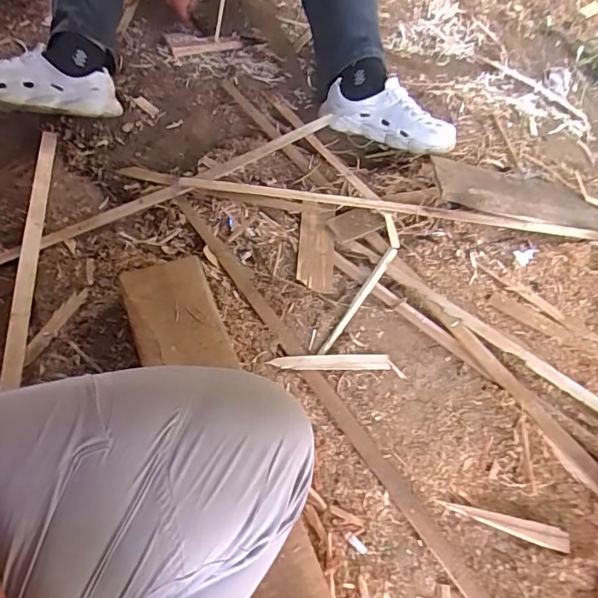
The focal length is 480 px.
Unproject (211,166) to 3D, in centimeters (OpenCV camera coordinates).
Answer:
(-16.1, -24.5, 89.0)

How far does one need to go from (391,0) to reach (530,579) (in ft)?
4.59

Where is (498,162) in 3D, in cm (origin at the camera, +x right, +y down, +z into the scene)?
(40.1, -27.4, 97.2)

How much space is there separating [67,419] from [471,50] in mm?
1322

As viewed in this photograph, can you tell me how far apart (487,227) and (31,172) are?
824 millimetres

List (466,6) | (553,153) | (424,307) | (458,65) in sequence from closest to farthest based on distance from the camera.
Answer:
(424,307) < (553,153) < (458,65) < (466,6)

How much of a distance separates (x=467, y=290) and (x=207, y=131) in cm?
59.5

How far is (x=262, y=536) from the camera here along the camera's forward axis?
39.0 centimetres

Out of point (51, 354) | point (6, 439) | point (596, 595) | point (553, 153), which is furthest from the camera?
point (553, 153)

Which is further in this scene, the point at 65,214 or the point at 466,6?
the point at 466,6

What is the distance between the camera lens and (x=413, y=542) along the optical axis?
58.8 centimetres

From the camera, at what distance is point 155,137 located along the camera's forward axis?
950 millimetres

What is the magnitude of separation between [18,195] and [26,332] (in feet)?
0.91

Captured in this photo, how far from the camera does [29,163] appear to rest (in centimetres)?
87.4

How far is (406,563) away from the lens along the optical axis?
576 mm

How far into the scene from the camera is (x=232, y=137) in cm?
97.9

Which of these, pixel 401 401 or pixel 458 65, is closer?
pixel 401 401

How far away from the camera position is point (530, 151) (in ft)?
3.41

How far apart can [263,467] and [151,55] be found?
1.02 metres

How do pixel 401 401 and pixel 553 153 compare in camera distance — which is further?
pixel 553 153

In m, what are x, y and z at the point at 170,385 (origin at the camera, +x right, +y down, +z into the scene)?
(-0.110, 0.074, 0.413)

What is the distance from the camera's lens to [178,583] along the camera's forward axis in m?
0.35

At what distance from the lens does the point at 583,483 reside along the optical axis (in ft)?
2.13
